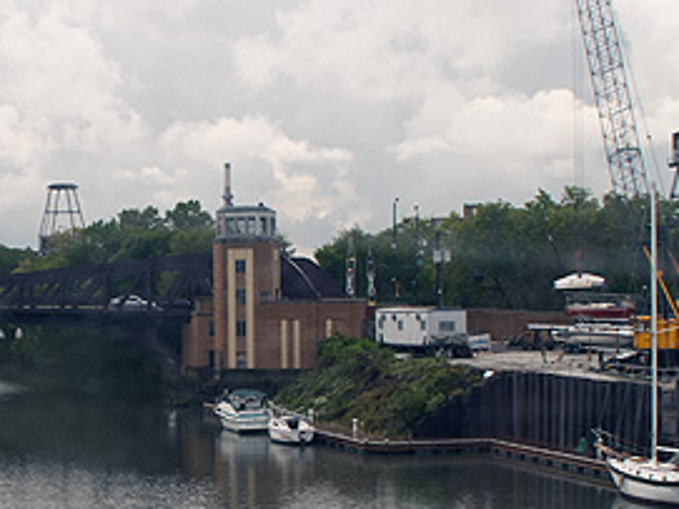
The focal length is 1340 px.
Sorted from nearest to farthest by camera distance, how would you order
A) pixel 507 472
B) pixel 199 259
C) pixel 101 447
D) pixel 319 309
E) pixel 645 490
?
1. pixel 645 490
2. pixel 507 472
3. pixel 101 447
4. pixel 319 309
5. pixel 199 259

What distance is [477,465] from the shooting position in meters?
42.2

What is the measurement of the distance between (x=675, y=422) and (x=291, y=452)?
13.9 m

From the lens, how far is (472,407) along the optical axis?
45.9 meters

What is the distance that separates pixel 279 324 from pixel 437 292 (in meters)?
17.1

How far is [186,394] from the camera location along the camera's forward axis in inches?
2681

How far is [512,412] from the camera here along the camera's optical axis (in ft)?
147

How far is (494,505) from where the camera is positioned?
3435 cm

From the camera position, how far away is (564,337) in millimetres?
57866

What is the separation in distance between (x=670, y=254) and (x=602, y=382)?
3810 cm

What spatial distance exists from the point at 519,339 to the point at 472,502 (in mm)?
34015

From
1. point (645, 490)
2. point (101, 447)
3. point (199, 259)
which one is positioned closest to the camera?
point (645, 490)

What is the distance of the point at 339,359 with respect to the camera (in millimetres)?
59550

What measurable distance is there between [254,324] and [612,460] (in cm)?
3148

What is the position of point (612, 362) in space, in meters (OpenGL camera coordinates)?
(9.37, -3.83, -48.82)

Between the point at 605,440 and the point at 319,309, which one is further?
the point at 319,309

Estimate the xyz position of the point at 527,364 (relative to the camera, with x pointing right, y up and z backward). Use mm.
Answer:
(7071, -4282, -53045)

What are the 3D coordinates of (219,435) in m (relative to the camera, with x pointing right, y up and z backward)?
(-4.72, -7.15, -52.93)

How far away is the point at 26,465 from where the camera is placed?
42.8 meters

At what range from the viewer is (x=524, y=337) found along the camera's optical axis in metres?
68.4

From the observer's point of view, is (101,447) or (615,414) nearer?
(615,414)

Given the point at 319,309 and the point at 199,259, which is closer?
the point at 319,309

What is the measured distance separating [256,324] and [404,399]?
65.1 feet
